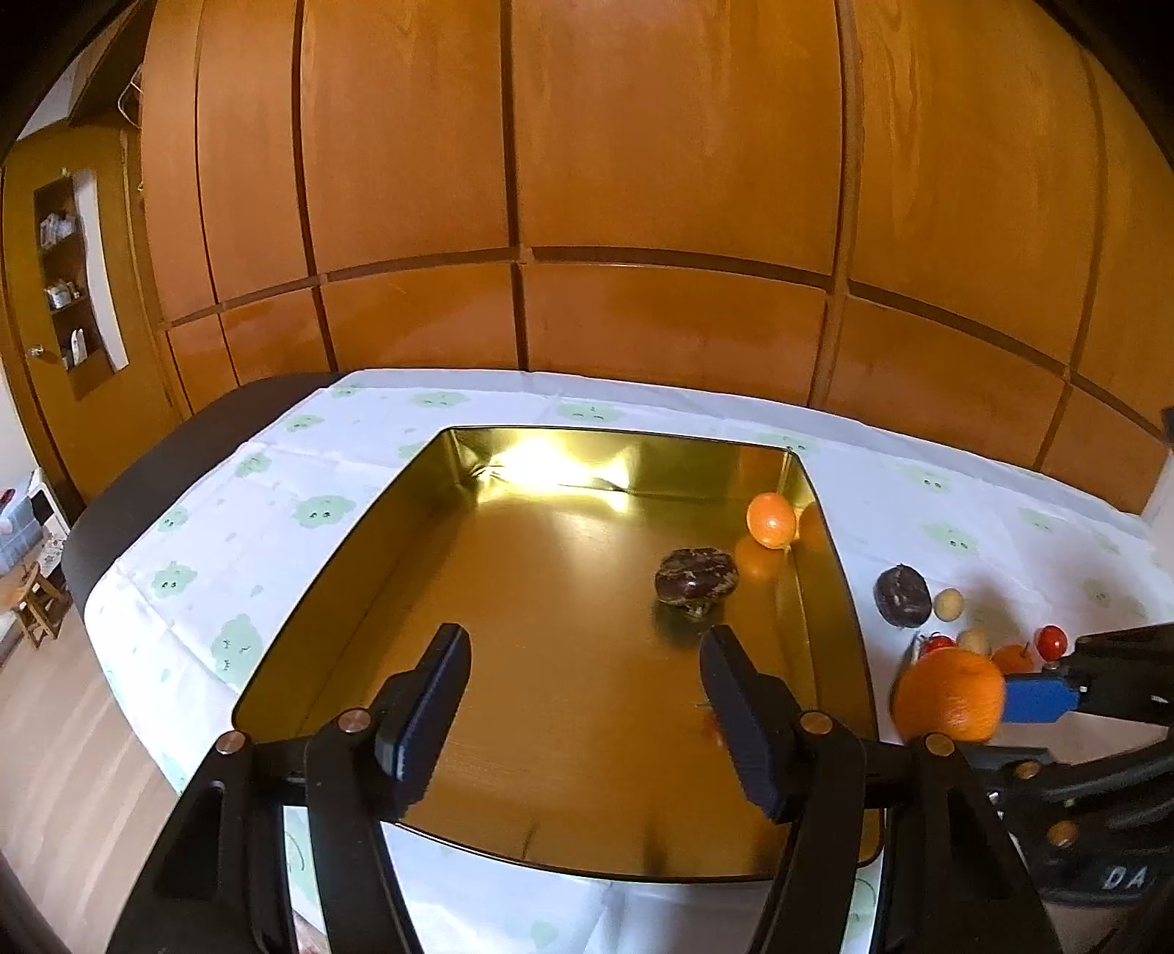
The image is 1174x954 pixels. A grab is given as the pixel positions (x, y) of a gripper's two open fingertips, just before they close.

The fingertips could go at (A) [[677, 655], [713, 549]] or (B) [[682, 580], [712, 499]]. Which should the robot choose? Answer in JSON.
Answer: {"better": "A", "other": "finger_hits_object"}

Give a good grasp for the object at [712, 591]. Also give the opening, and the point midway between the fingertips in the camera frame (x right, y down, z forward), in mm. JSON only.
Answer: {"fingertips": [[639, 583], [748, 606]], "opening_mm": 67, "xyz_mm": [65, 49, 257]}

